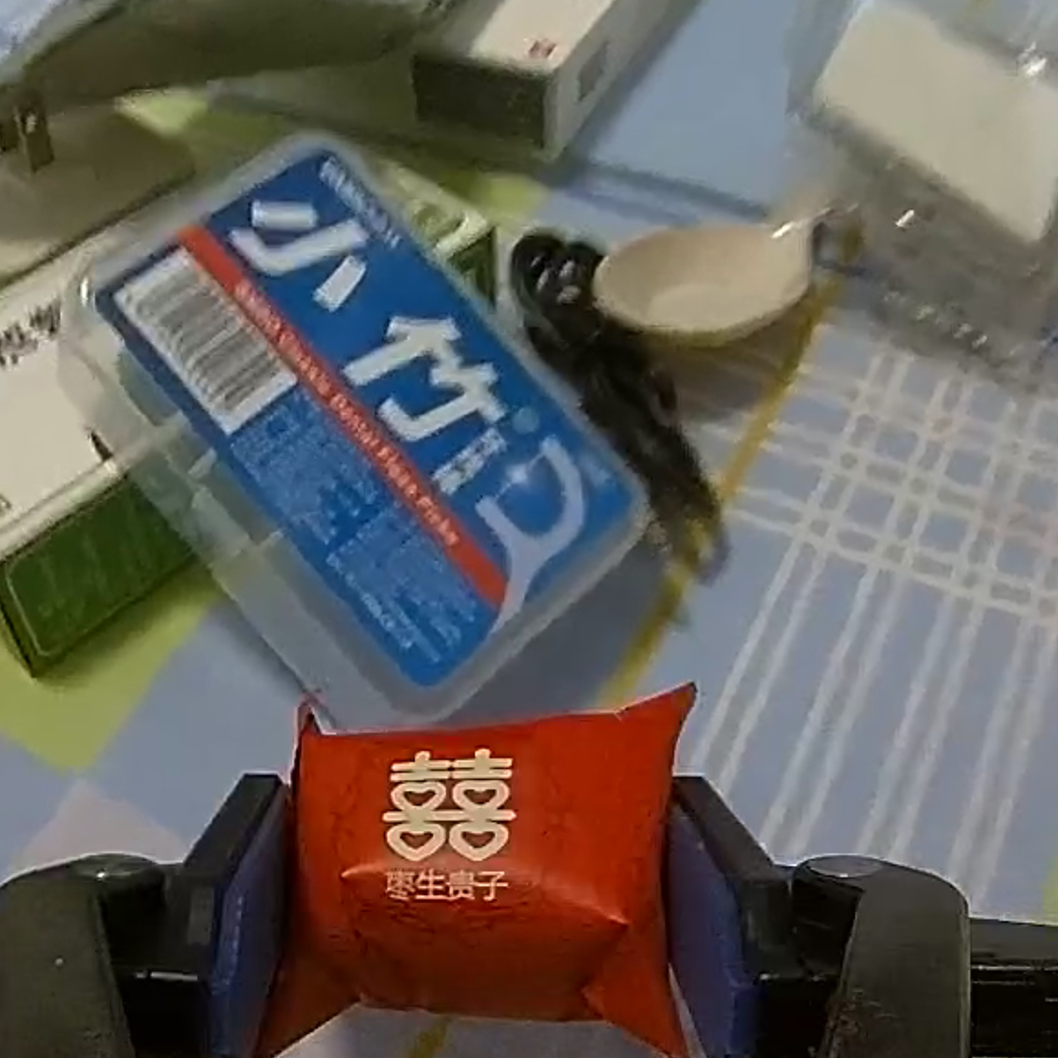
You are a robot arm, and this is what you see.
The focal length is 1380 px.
Query: If someone slid the small red candy packet over to the blue label, would it travel up or down in the frame?
[A] up
[B] down
Result: A
Query: The small red candy packet is the goal; which way does the blue label move relative to the camera: farther or closer?
[A] farther
[B] closer
Result: B
